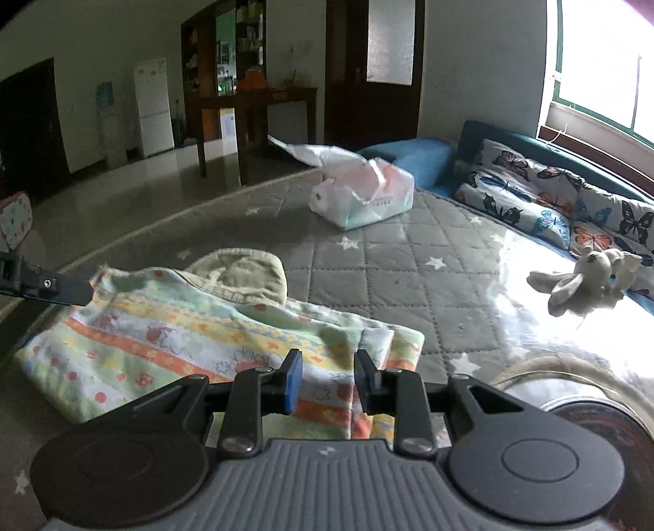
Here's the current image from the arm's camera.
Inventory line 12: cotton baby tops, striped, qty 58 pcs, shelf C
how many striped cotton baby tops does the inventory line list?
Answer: The inventory line lists 58 pcs.
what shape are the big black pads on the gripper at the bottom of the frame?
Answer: Round, like discs.
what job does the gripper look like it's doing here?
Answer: It seems to be handling or folding the pastel striped garment on the quilted cover.
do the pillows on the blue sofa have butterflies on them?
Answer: Yes, they do.
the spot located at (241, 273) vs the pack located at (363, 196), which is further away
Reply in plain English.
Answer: The pack is the farther one.
